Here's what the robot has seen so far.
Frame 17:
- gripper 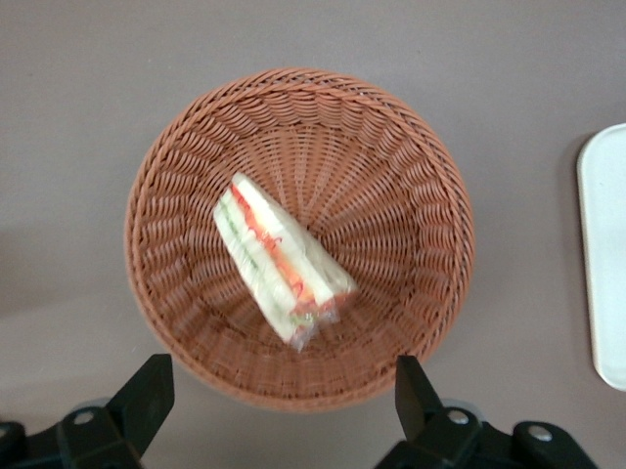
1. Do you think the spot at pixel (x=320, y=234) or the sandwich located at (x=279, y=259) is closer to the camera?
sandwich located at (x=279, y=259)
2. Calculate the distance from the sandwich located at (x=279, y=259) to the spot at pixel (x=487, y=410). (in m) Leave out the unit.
0.299
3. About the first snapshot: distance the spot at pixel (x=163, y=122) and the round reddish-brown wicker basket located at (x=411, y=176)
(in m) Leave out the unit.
0.233
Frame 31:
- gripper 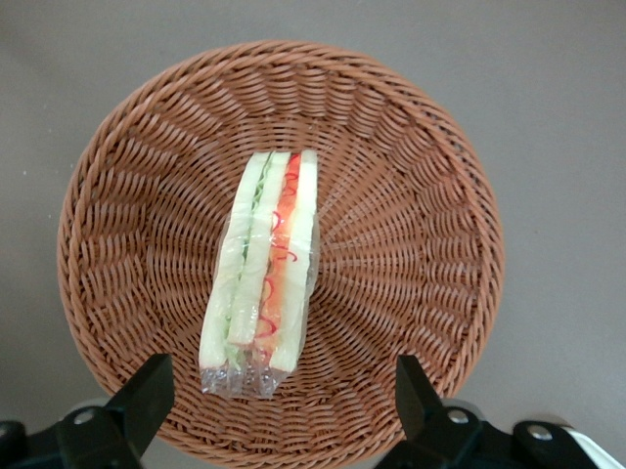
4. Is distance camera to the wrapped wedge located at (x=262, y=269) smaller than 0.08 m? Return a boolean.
False
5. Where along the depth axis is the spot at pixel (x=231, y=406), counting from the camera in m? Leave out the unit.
0.294
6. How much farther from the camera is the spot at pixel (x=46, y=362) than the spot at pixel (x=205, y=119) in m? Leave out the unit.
0.048
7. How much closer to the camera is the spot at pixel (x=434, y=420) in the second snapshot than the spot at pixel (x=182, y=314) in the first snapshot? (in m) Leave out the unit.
0.247
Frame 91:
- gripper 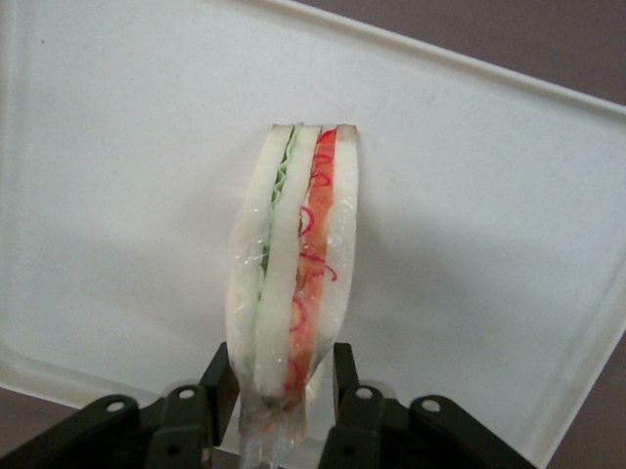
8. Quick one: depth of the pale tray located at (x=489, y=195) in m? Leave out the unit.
0.206
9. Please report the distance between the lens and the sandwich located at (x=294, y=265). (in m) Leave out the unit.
0.139
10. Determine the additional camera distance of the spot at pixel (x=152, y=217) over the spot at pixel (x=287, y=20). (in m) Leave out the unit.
0.030
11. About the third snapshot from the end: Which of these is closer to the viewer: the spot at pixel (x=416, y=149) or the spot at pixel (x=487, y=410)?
spot at pixel (x=416, y=149)
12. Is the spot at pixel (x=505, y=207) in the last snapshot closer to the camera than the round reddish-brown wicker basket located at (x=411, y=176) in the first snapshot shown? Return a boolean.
True
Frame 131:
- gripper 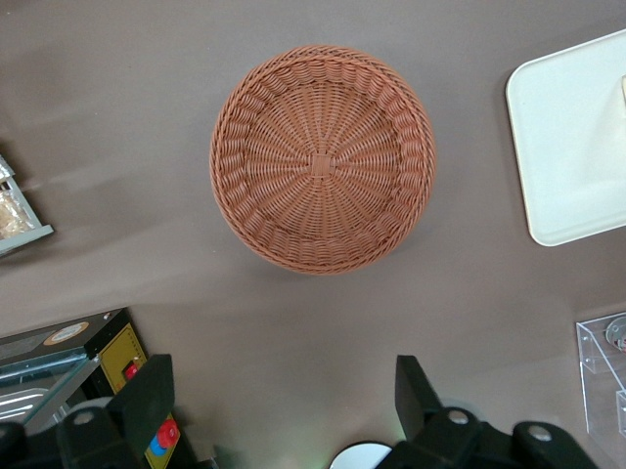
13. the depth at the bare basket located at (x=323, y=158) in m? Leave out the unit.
0.531
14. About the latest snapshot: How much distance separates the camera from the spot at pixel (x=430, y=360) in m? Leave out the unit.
0.634
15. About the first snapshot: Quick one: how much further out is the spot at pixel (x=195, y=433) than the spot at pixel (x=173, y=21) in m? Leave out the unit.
0.077
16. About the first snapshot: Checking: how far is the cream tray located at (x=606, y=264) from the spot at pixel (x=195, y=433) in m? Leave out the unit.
0.459
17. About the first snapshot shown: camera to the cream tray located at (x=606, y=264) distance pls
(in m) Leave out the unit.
0.368
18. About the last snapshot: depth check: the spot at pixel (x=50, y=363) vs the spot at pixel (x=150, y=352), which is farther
spot at pixel (x=150, y=352)
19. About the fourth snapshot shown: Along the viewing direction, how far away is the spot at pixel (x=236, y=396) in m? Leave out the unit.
0.660
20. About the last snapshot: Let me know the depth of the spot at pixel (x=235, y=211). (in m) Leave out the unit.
0.519
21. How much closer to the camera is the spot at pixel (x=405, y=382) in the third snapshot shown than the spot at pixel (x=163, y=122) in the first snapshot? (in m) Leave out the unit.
0.115
